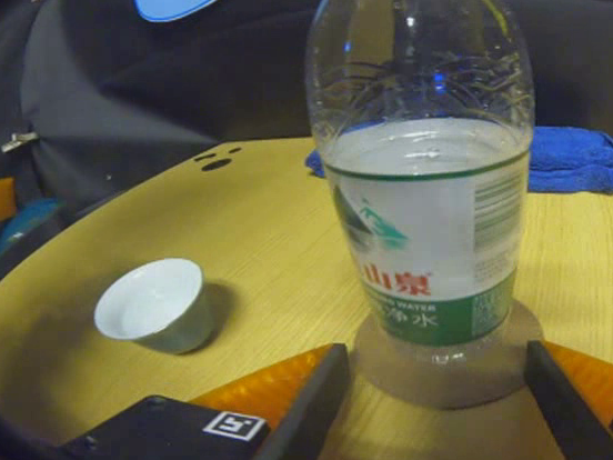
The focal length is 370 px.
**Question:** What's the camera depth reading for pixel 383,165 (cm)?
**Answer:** Depth: 8.5 cm.

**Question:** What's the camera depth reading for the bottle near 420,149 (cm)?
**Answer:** Depth: 8.0 cm.

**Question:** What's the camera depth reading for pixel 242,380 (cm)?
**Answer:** Depth: 12.4 cm.

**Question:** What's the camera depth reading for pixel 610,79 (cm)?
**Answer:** Depth: 26.8 cm.

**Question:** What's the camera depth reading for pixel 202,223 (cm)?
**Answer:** Depth: 37.9 cm.

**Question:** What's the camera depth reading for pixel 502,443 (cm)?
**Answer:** Depth: 10.1 cm.

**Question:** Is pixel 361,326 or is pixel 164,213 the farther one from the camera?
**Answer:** Pixel 164,213 is the more distant one.

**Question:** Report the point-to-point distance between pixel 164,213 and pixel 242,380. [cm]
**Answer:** Around 36.2 cm.

